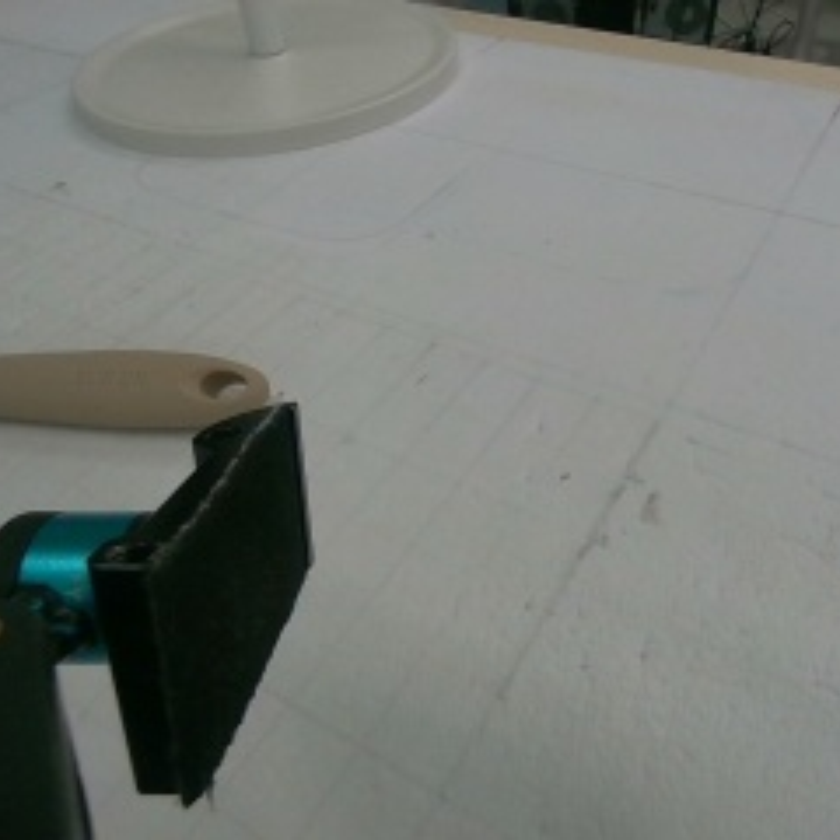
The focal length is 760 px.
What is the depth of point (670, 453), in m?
0.21
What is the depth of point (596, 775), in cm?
15.4
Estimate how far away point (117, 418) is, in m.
0.22
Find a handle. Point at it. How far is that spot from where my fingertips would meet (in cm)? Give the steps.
Where the fingertips would meet: pixel (559, 463), depth ≈ 11.2 cm
Handle: pixel (106, 390), depth ≈ 22.0 cm
Ahead = object depth - fingertip depth = 22.0 - 11.2 = 10.8 cm
Right of the fingertips ≈ -12.3 cm
Down from the fingertips ≈ -1.5 cm
Straight-line distance = sqrt(ahead^2 + right^2 + down^2) = sqrt(10.8^2 + (-12.3)^2 + (-1.5)^2) = 16.4 cm
